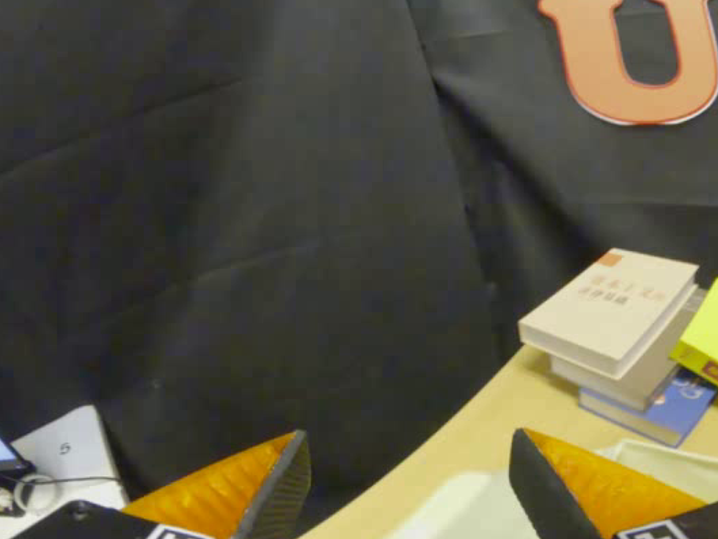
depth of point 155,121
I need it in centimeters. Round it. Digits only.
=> 63
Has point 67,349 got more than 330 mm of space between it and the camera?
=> Yes
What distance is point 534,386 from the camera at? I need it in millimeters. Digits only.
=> 598
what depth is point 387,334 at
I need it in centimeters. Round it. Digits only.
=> 88
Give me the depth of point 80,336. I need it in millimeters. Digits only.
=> 650
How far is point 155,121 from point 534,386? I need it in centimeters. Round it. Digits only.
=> 77
